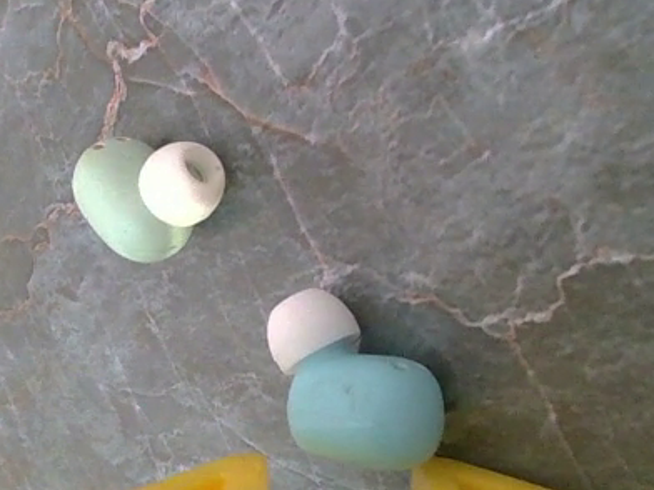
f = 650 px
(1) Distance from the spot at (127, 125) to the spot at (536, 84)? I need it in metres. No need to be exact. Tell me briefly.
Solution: Roughly 0.07 metres in a straight line.
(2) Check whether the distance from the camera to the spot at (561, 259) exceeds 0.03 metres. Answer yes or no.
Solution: Yes.
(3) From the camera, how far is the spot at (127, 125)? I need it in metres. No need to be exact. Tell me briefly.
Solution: The camera is 0.11 metres from the spot at (127, 125).
